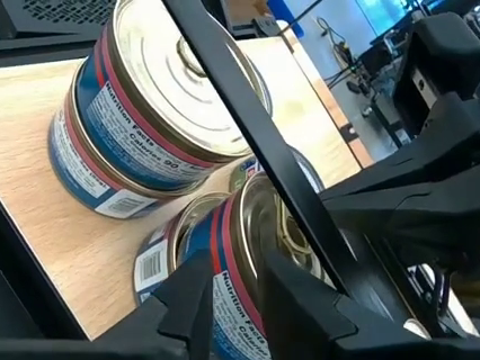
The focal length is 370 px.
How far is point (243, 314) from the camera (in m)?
0.134
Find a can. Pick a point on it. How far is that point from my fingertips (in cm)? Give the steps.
Where the fingertips would meet: at (232, 269), depth ≈ 11.0 cm
Can: at (162, 129), depth ≈ 13.6 cm
Forward = object depth - fingertip depth = 13.6 - 11.0 = 2.6 cm
Right of the fingertips ≈ -2.3 cm
Down from the fingertips ≈ -4.7 cm
Distance = sqrt(forward^2 + right^2 + down^2) = sqrt(2.6^2 + (-2.3)^2 + (-4.7)^2) = 5.8 cm
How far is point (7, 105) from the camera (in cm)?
18.1
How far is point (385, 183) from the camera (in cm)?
16.9
